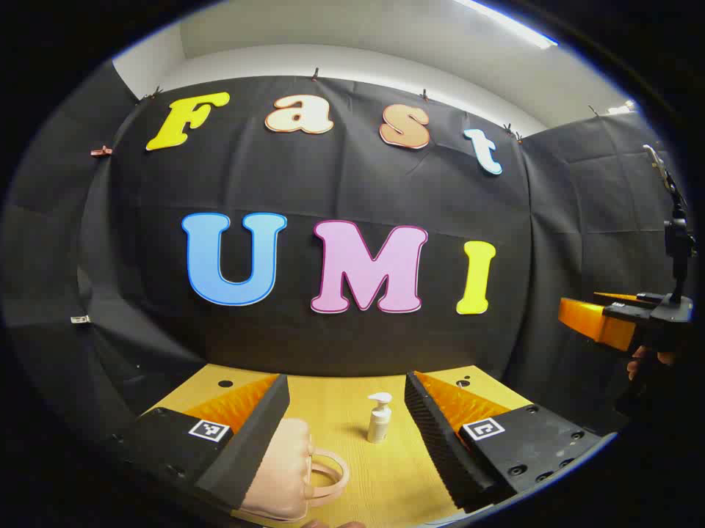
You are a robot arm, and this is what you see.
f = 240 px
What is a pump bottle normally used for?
It is normally used to dispense a liquid such as soap or lotion by pressing the top.
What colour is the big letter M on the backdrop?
The letter M is pink with a darker outline.
How far away from the viewer does the small white pump bottle near (x=380, y=418) sit? Measure in meters. Roughly is fine.
Approximately 0.40 m.
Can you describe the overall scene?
A gripper with black and orange jaws reaches over a light wooden table holding a pale pink handbag-like item and a small bottle. Behind the table hangs a dark cloth backdrop with colourful letters on it. Another gripper-like device with orange parts is visible at the right, near a person's hand.
